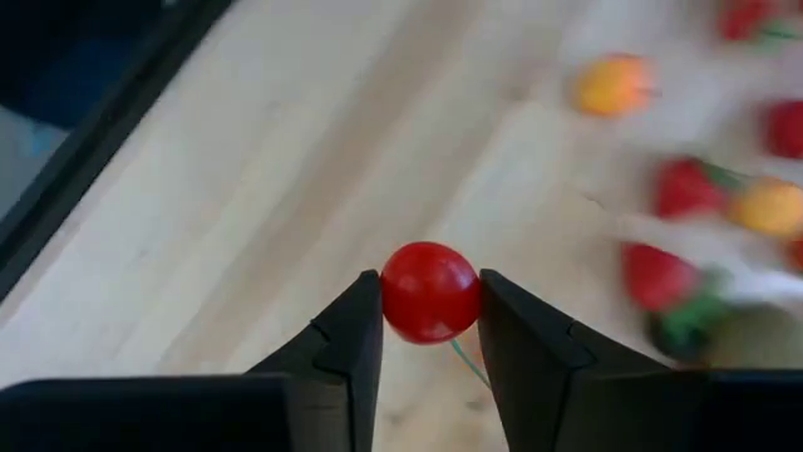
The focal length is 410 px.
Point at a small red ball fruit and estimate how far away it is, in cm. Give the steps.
Pixel: (430, 281)
Endpoints: (430, 242), (430, 343)
Size in the image = 343 - 242 = 101 px
Physical size ≈ 2.4 cm
Depth = focal length · physical size / size in the image = 410 · 2.4 / 101 = 9.7 cm
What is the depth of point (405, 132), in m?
0.20
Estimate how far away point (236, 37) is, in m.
0.19
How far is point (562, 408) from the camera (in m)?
0.06
